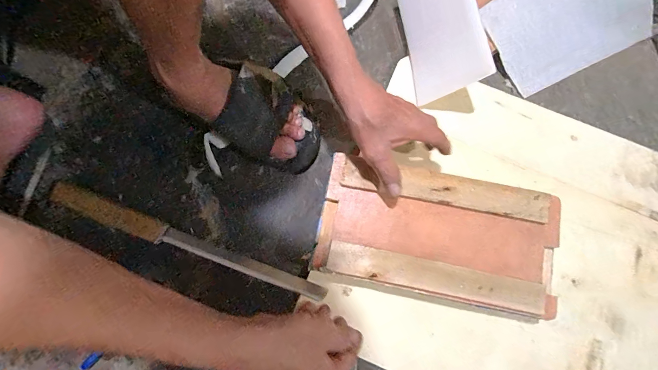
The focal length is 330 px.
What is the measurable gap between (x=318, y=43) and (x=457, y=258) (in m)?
0.288

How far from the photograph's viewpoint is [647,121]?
0.520 m

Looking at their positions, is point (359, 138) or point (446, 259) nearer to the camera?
point (359, 138)

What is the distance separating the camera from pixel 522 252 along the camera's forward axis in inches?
15.87

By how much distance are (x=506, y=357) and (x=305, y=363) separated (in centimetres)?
29.1

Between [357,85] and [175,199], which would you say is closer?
[357,85]

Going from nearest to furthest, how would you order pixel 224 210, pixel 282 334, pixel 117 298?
pixel 117 298
pixel 282 334
pixel 224 210

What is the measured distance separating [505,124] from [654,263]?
272 millimetres

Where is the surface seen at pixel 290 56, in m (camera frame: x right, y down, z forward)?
(-0.057, -0.193, 0.500)

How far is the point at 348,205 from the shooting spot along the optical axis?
411 millimetres

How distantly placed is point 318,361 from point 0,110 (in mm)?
462

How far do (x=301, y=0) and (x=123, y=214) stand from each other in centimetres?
35.4

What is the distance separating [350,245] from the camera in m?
0.390

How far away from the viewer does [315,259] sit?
0.401 metres

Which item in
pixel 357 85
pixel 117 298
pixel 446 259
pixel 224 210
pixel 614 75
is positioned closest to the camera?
pixel 117 298

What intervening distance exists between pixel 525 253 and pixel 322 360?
277 mm

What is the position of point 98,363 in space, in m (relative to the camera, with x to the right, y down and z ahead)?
(-0.294, 0.228, 0.426)

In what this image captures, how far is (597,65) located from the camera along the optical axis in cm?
52.5

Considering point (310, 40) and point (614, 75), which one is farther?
point (614, 75)

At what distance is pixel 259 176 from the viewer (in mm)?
480

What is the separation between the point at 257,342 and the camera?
256mm

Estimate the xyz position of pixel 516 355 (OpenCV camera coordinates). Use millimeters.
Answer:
(237, 214, 421)

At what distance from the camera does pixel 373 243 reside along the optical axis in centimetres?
39.7
